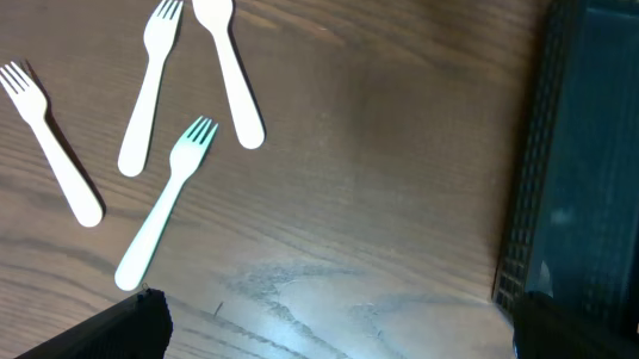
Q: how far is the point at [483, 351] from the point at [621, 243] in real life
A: roughly 13.9 cm
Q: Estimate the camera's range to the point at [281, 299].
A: roughly 32.3 cm
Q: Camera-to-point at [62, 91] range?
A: roughly 35.1 cm
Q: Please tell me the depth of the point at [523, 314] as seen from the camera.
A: roughly 8.9 cm
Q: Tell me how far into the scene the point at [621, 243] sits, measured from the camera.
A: roughly 29.5 cm
